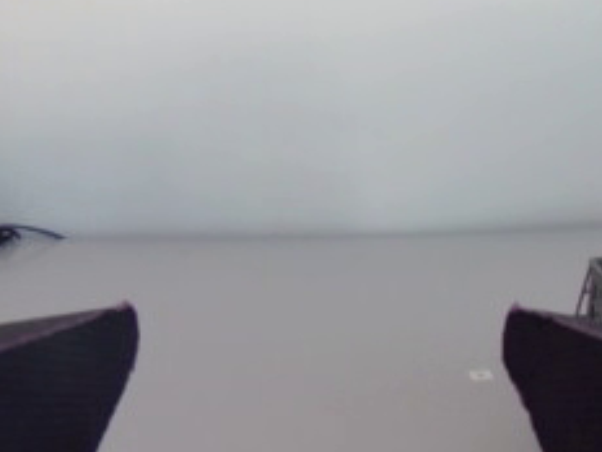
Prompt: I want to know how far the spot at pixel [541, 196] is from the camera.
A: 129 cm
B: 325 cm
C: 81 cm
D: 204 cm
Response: C

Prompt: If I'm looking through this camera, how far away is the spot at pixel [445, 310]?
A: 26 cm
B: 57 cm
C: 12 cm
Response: B

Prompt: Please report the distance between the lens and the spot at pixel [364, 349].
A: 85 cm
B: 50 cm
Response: B

